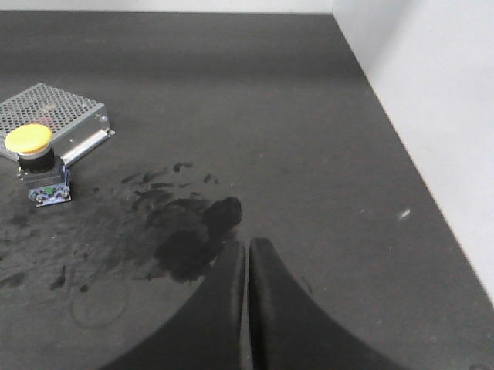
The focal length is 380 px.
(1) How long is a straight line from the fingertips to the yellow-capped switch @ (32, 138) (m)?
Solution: Around 0.30 meters, I'd say.
